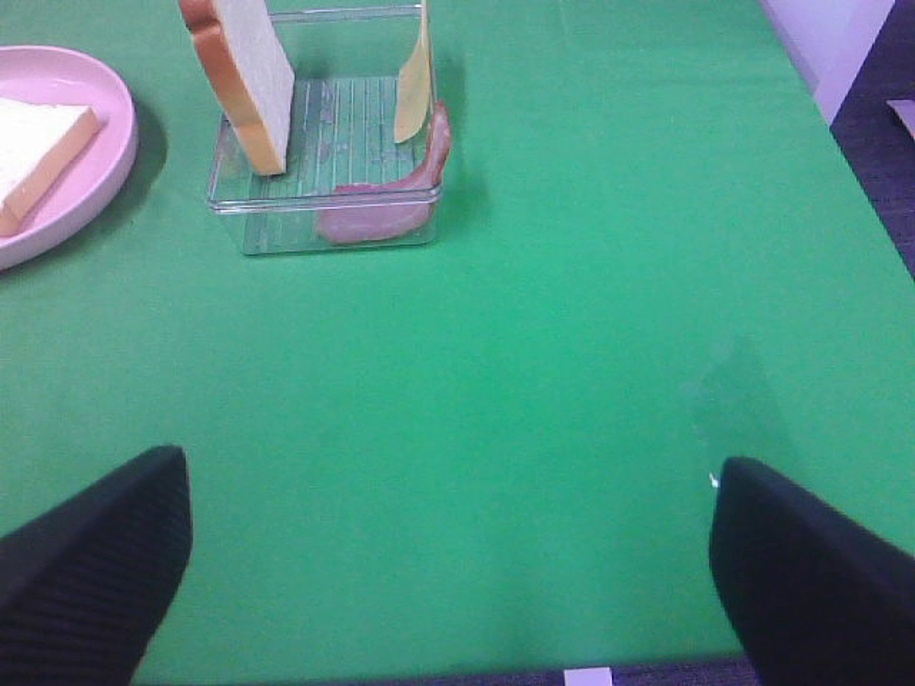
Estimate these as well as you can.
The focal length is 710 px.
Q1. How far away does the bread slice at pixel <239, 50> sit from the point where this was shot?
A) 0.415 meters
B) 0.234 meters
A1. A)

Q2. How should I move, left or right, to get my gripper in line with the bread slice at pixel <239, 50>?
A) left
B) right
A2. A)

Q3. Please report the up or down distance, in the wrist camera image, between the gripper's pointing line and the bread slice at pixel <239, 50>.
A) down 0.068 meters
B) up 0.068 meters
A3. B)

